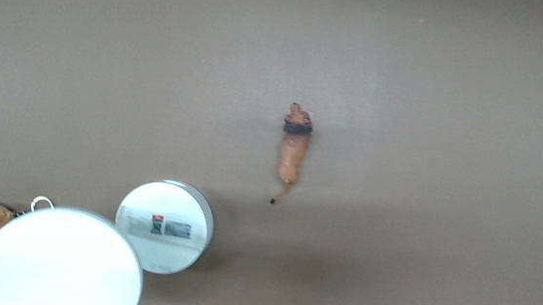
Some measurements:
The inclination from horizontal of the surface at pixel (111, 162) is 0 degrees.
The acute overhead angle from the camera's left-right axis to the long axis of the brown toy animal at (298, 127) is 76 degrees.
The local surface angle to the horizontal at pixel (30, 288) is 8 degrees.
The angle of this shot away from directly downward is 4 degrees.
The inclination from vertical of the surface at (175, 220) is 83 degrees.
